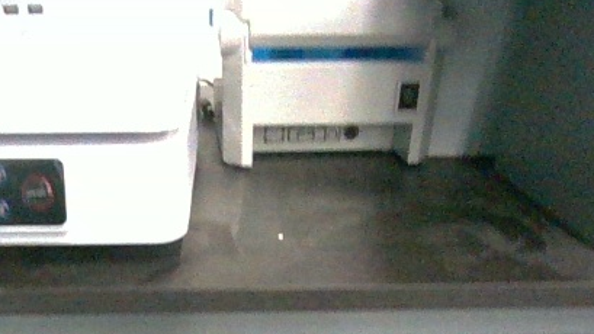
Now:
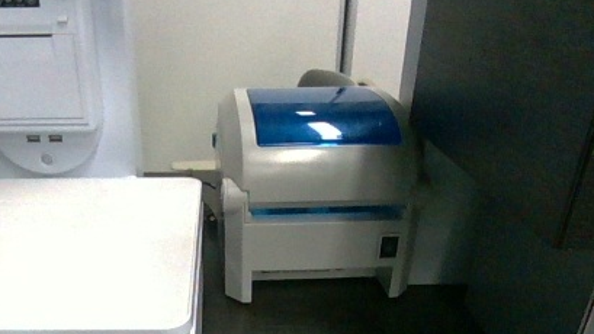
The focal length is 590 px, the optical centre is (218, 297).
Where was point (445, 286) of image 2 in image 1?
[469, 158]
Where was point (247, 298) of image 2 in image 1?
[248, 161]
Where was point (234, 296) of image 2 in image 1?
[233, 161]
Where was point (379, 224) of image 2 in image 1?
[398, 67]
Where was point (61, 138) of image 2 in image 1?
[42, 9]
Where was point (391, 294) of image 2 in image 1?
[410, 160]
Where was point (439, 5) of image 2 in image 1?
out of view
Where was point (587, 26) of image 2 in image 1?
out of view
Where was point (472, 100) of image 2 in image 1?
out of view
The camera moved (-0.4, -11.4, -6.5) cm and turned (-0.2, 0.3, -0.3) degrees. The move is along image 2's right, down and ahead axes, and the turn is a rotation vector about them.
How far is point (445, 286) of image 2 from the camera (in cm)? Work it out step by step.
Match in image 1: (469, 158)
Lens distortion: small
With the camera's turn undone = (469, 158) rotated by (0.2, -0.3, 0.3) degrees = (466, 157)
Parallax in y = 157 − 286 = -129 px
Pixels from centre = 157 − 297 = -140 px
Depth = (focal length × move down − pixels from centre × move ahead) ÷ parallax = (590 × (-11.4) − (-140) × (-6.5)) ÷ (-129) = (-6726 − 910) ÷ (-129) = -7636 ÷ (-129) = 59.2 cm
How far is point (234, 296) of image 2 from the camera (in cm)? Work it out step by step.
Match in image 1: (233, 161)
Lens distortion: small
With the camera's turn undone = (233, 161) rotated by (0.2, -0.3, 0.3) degrees = (231, 159)
Parallax in y = 159 − 296 = -137 px
Pixels from centre = 159 − 297 = -138 px
Depth = (focal length × move down − pixels from centre × move ahead) ÷ parallax = (590 × (-11.4) − (-138) × (-6.5)) ÷ (-137) = (-6726 − 897) ÷ (-137) = -7623 ÷ (-137) = 55.6 cm
